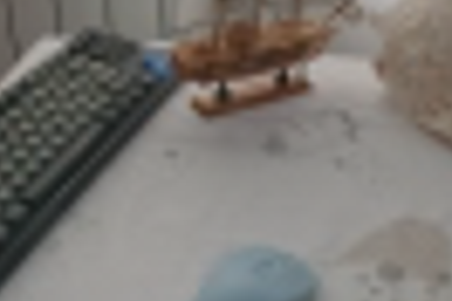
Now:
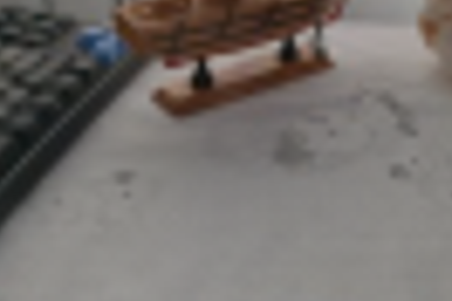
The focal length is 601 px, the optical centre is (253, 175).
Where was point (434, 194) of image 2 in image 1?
[358, 178]
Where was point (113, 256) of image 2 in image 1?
[163, 198]
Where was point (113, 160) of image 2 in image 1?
[164, 143]
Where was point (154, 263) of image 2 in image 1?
[186, 203]
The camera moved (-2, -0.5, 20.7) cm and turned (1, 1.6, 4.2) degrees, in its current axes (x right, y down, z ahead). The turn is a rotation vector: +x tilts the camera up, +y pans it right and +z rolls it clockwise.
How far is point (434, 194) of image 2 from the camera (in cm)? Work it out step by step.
Match in image 1: (358, 178)
Lens distortion: too large to triangulate
Depth by eye: about 30.9 cm
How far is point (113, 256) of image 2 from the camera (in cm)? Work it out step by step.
Match in image 1: (163, 198)
Lens distortion: too large to triangulate
Depth by eye: about 27.1 cm
